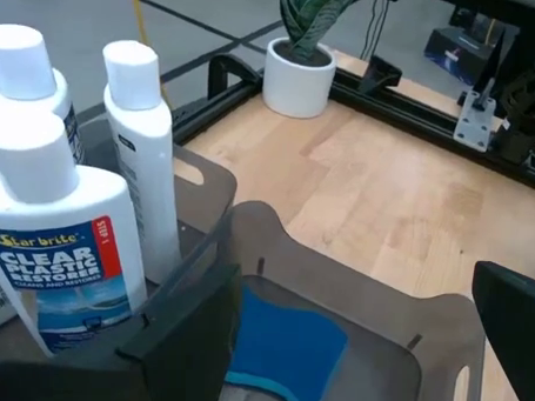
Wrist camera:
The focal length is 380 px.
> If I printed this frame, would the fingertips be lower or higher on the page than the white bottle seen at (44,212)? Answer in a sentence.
The fingertips are lower in the frame.
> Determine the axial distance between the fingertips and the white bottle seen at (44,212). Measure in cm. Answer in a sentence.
Ignoring sideways offset, the white bottle seen at (44,212) is ahead of the fingertips along the approach axis by 5.0 centimetres.
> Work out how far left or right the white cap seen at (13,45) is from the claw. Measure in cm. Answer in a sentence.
The left-right offset of the white cap seen at (13,45) with respect to the end effector is 16.0 centimetres to the left.
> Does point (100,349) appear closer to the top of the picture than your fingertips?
No.
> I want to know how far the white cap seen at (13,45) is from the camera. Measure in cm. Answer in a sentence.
The z-distance from the camera to the white cap seen at (13,45) is 18.3 centimetres.
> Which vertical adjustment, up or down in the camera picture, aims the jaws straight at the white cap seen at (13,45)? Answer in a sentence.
As shown by the wrist cam, the gripper reaches the white cap seen at (13,45) in aim by moving up.
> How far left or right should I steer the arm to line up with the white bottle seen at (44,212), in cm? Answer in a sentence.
To be in line with the white bottle seen at (44,212), the fingertips should slide 12.6 centimetres to the left.
